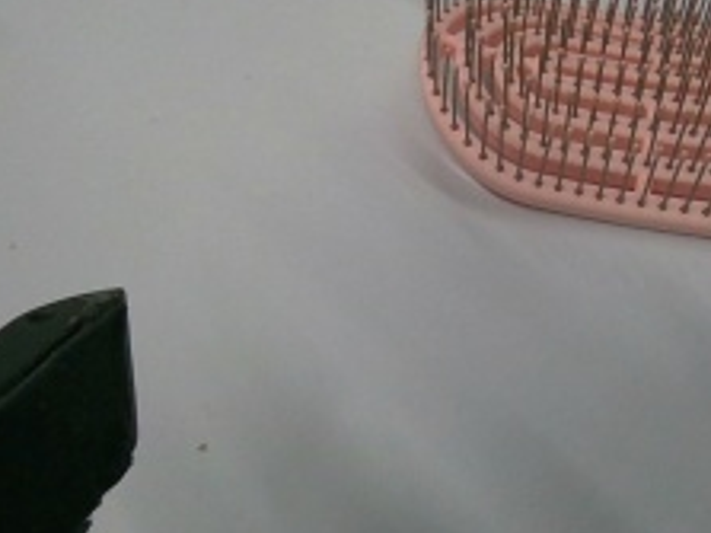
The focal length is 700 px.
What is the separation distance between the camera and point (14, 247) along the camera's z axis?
184 mm

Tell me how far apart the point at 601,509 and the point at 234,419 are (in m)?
0.075

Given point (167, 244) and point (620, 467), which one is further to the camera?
point (167, 244)

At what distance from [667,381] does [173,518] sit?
102 mm

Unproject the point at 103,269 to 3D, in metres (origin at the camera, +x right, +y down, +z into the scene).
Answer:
(-0.062, 0.001, 0.175)

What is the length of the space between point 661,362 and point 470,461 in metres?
0.045

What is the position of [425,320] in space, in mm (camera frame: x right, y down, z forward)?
(16, 12, 153)

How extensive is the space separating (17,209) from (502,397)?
0.451 feet

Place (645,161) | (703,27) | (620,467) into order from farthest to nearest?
(703,27) → (645,161) → (620,467)

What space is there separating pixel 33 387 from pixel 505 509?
91 mm

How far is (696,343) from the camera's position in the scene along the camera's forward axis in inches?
5.52

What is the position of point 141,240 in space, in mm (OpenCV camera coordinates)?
(-54, -7, 179)

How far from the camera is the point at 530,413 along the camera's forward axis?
138 millimetres

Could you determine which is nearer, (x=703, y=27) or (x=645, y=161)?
(x=645, y=161)

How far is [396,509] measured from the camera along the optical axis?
0.132m

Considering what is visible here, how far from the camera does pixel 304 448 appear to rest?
0.142m

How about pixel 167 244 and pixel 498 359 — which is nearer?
pixel 498 359

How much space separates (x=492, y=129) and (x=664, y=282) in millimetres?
53

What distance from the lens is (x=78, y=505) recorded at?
0.076 metres

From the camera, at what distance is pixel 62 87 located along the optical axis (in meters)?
0.217

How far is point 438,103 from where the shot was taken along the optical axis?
17.0 cm

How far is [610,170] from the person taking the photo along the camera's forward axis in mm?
158

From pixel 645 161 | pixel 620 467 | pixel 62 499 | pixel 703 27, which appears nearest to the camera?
pixel 62 499
